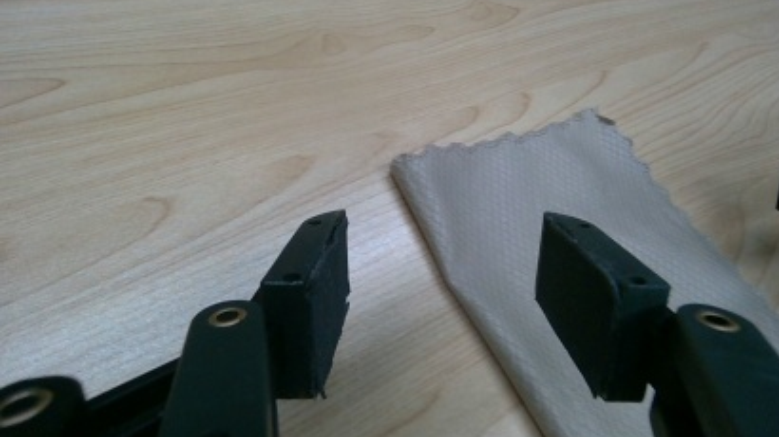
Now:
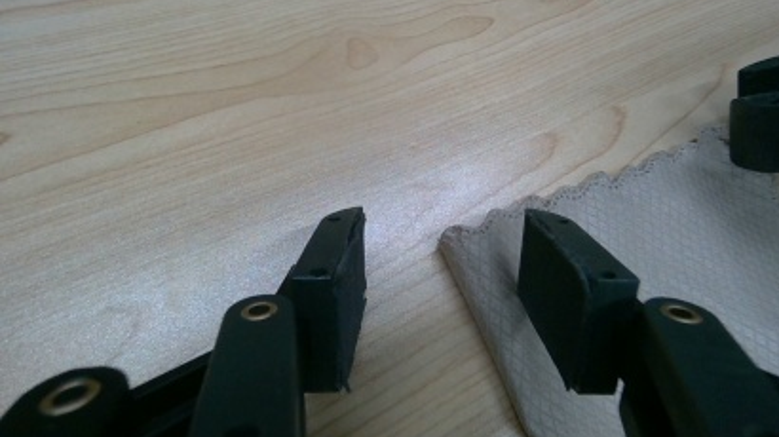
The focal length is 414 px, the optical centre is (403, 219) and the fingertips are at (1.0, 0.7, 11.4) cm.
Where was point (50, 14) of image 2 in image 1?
[91, 0]
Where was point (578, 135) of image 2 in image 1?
[495, 109]
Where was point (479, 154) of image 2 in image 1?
[421, 117]
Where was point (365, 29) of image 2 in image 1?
[337, 28]
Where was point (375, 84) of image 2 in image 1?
[344, 66]
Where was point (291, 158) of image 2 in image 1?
[281, 110]
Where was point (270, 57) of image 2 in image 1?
[264, 43]
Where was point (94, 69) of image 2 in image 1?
[127, 41]
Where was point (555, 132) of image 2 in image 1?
[477, 106]
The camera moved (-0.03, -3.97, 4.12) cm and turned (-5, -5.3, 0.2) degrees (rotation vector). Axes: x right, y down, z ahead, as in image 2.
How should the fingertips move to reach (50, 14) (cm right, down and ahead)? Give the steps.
In image 1: (91, 0)
Lens distortion: small
Without the rotation = (91, 0) rotated by (5, 5.3, -0.2) degrees = (133, -32)
Disparity in x = 133 - 50 = 83 px
Pixels from centre = 133 - 403 = -270 px
Depth = (focal length × move right - pixels from centre × move ahead) / disparity = (414 × (-0.03) - (-270) × 4.12) / 83 = (-12.42 - (-1112.4)) / 83 = 1099.98 / 83 = 13.3 cm
Right of the camera = (x - centre x) × depth / focal length = (50 - 403) × 13.3 / 414 = -11.3 cm
Down from the camera = (y - centre y) × depth / focal length = (14 - 219) × 13.3 / 414 = -6.6 cm
Offset = (right, down, depth) - fingertips = (-11.3, -6.6, 13.3) - (1.0, 0.7, 11.4) = (-12.3, -7.3, 1.9) cm
Between the fingers? no
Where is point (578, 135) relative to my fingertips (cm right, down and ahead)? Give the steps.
In image 1: (495, 109)
Lens distortion: small
Without the rotation = (495, 109) rotated by (5, 5.3, -0.2) degrees = (539, 65)
Disparity in y = 65 - 135 = -70 px
Pixels from centre = 65 - 219 = -154 px
Depth = (focal length × move down - pixels from centre × move ahead) / disparity = (414 × (-3.97) - (-154) × 4.12) / (-70) = (-1643.58 - (-634.48)) / (-70) = -1009.1 / (-70) = 14.4 cm
Right of the camera = (x - centre x) × depth / focal length = (578 - 403) × 14.4 / 414 = 6.1 cm
Down from the camera = (y - centre y) × depth / focal length = (135 - 219) × 14.4 / 414 = -2.9 cm
Offset = (right, down, depth) - fingertips = (6.1, -2.9, 14.4) - (1.0, 0.7, 11.4) = (5.1, -3.6, 3.0) cm
Between the fingers? no
